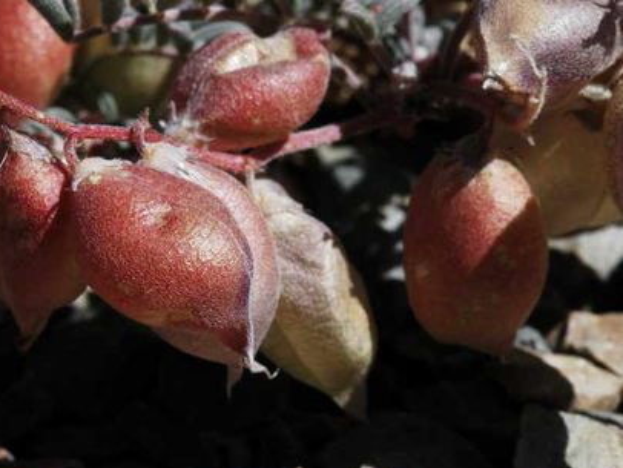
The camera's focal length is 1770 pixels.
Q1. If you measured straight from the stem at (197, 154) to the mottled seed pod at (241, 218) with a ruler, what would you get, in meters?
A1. 0.008 meters

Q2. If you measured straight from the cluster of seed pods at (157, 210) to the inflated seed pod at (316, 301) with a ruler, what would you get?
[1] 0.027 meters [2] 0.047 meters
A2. [1] 0.027 meters

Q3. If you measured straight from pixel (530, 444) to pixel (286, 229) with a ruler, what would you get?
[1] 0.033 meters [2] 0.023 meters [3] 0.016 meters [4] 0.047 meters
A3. [1] 0.033 meters

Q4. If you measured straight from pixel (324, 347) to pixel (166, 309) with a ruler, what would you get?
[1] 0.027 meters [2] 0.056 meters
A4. [1] 0.027 meters

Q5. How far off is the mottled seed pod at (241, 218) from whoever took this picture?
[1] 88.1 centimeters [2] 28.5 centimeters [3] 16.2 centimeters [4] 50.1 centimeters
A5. [3] 16.2 centimeters

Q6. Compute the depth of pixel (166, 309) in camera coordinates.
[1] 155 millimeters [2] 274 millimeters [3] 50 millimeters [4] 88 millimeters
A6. [1] 155 millimeters

